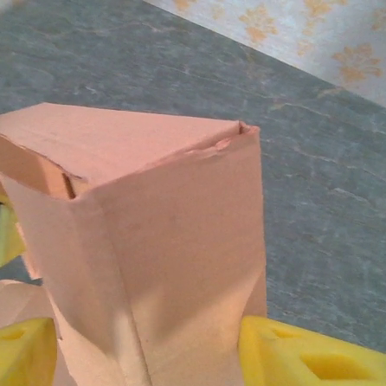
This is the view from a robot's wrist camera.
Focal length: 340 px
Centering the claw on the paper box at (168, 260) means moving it 5 mm to the right and 29 mm up.
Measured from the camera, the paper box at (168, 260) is 74 mm away.
